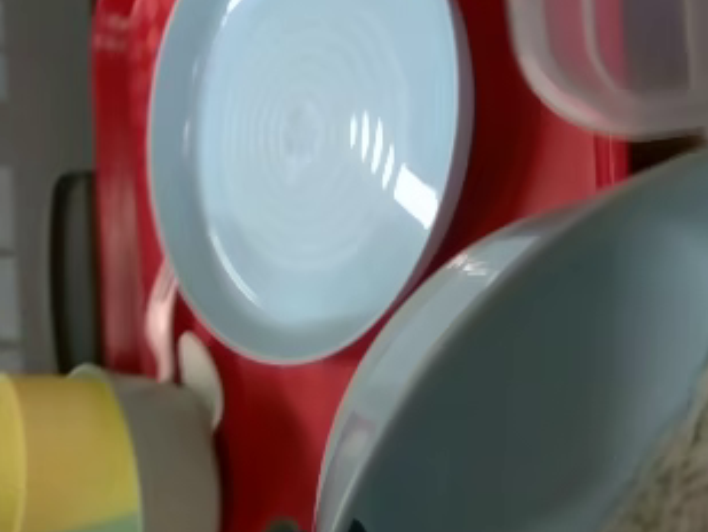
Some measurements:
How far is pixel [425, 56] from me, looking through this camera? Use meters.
0.247 meters from the camera.
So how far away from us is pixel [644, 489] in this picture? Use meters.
Roughly 0.127 meters.
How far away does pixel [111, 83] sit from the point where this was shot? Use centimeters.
Roughly 40.8 centimeters from the viewpoint.
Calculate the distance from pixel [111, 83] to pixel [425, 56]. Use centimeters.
Looks like 22.8 centimeters.
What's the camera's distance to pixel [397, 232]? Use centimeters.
Close to 26.0 centimeters.
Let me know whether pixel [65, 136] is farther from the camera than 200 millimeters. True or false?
True.
